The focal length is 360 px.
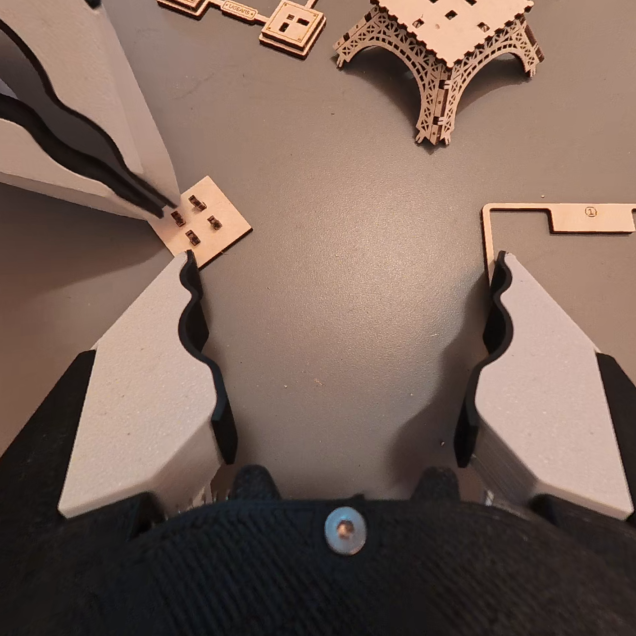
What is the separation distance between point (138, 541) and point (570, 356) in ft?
0.288

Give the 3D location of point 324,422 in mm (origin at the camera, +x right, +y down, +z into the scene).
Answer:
(4, 37, 141)

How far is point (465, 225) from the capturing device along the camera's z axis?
14.6cm

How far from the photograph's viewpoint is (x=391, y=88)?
0.157 m

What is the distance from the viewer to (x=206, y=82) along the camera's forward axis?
0.542 ft

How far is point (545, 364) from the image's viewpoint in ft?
0.256

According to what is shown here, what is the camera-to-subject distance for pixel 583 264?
139 mm

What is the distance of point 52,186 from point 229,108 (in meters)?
0.086

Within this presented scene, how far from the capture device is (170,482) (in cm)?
6.8

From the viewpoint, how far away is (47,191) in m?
0.117

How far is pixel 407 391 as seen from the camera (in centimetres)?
14.0

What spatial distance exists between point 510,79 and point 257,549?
201 millimetres

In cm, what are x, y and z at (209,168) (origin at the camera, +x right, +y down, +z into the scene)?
(-4.7, -6.8, 15.9)

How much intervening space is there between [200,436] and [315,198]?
0.112m

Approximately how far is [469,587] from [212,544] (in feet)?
0.109

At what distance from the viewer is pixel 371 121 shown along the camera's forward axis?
0.156 metres

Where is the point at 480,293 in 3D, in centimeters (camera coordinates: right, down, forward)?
(6.7, -1.1, 14.2)
